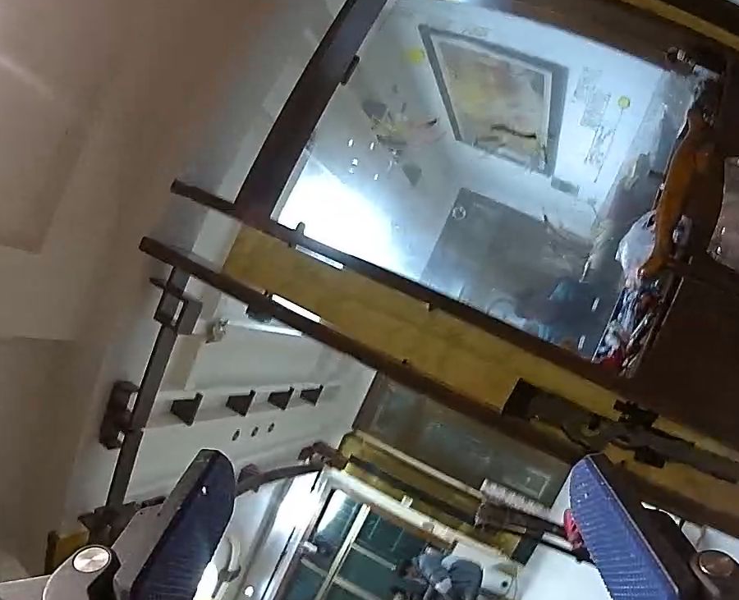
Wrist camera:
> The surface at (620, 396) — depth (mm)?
1298 mm
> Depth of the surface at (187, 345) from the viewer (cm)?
279.6 cm
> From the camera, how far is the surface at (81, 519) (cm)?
229.8 cm
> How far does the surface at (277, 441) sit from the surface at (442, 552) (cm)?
171.6 cm
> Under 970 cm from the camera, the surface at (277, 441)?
Yes
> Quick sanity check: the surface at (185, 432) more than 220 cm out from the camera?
Yes
